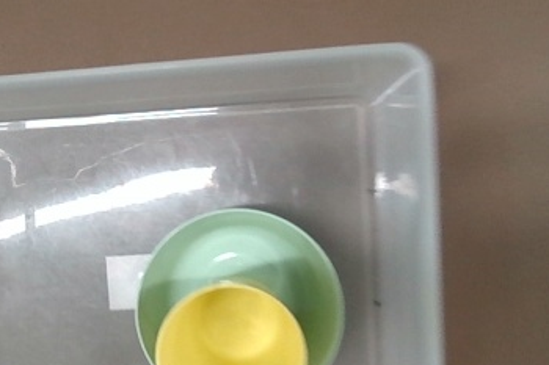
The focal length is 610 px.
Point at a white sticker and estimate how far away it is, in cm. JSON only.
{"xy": [123, 268], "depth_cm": 39.7}
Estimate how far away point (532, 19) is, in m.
0.37
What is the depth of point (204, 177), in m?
0.39
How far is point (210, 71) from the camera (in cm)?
29.9
